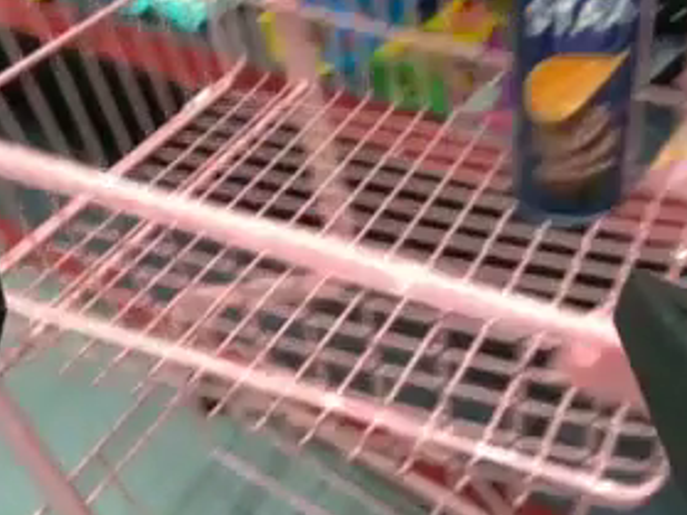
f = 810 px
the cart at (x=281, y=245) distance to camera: 28.2 cm
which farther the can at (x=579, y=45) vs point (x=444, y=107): point (x=444, y=107)
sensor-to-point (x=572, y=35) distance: 41.2 cm
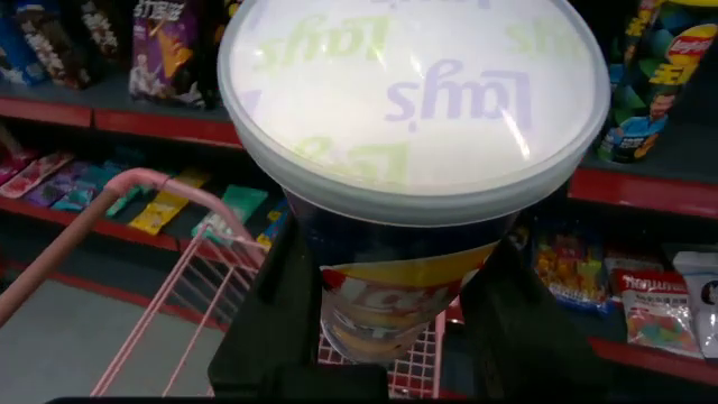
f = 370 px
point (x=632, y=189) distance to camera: 47.6 cm
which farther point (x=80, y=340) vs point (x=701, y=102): point (x=80, y=340)
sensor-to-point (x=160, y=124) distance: 71.4 cm
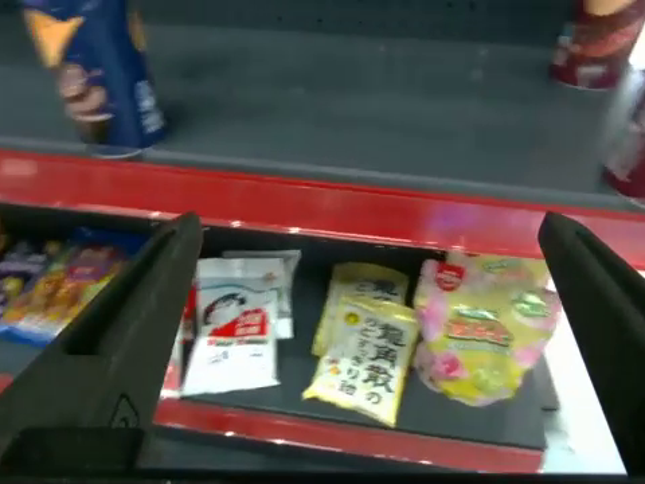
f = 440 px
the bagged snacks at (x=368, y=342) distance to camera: 67.4 cm
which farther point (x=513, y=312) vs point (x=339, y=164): point (x=513, y=312)
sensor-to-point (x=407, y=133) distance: 35.4 cm
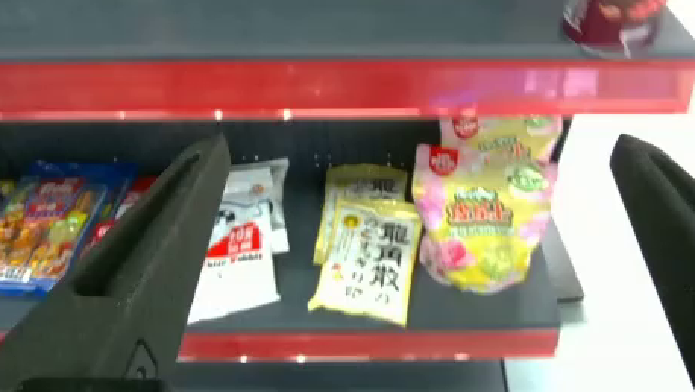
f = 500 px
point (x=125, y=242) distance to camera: 9.3 cm
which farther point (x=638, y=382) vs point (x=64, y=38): point (x=638, y=382)
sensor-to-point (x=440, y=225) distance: 63.5 cm
